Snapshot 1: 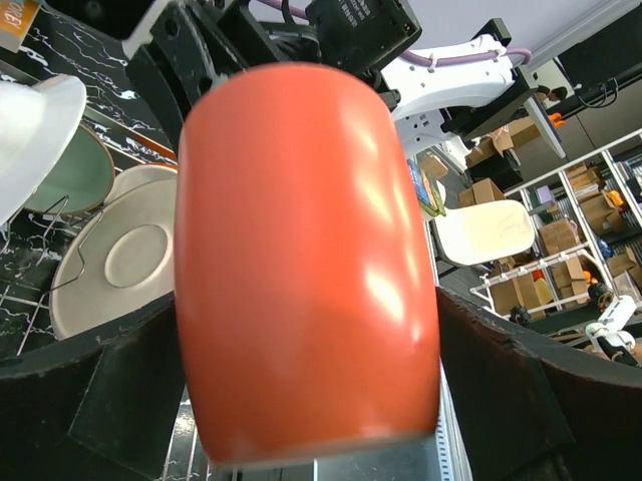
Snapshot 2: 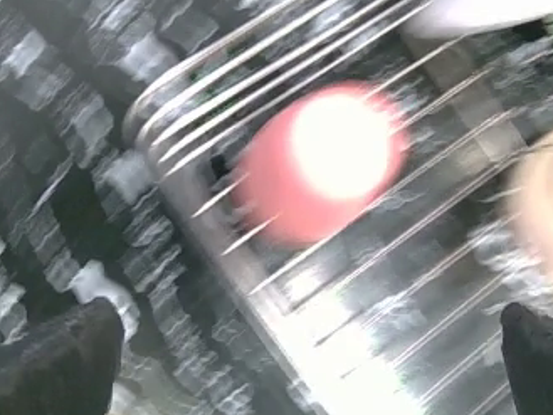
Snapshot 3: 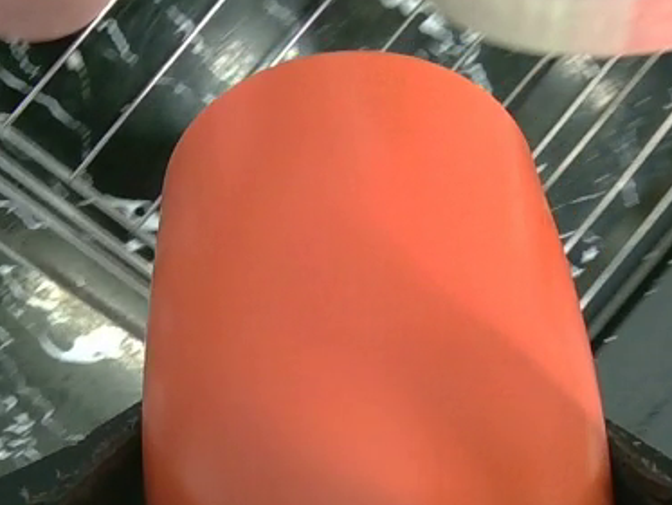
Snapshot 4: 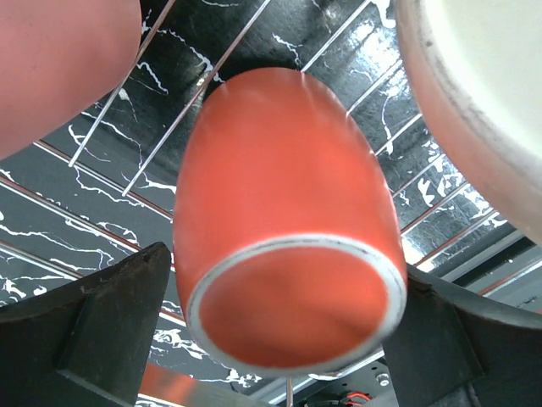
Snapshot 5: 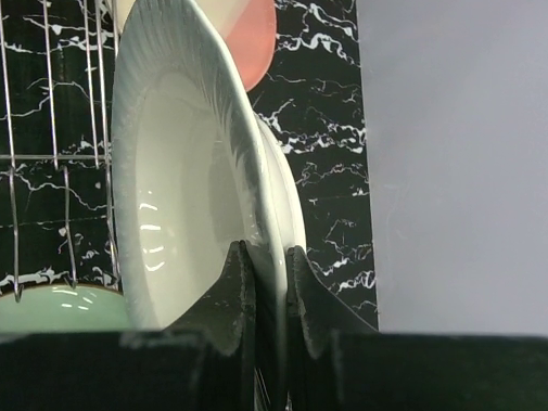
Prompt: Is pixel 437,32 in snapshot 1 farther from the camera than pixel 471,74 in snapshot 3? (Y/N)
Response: Y

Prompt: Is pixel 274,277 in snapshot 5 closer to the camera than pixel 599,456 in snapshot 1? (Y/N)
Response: N

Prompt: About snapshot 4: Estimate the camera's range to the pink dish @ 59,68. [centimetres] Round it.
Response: About 8 cm

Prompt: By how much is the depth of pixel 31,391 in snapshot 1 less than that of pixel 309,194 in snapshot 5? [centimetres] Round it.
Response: 50 cm

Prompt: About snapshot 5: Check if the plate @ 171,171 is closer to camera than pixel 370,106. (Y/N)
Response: Y

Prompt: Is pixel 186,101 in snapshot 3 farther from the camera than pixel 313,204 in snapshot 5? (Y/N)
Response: N

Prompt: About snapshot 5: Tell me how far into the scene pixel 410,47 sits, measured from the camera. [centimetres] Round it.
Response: About 59 cm

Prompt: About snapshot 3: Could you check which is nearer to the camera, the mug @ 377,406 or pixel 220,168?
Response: The mug @ 377,406

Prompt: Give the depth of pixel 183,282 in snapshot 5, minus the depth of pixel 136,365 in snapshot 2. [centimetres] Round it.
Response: -16 cm

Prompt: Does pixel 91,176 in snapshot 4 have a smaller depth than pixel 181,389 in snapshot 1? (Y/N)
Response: N

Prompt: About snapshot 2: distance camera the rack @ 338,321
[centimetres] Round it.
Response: About 44 cm

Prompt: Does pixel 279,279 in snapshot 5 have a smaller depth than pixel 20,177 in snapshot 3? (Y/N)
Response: Y

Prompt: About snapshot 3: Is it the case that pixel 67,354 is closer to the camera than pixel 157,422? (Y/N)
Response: N

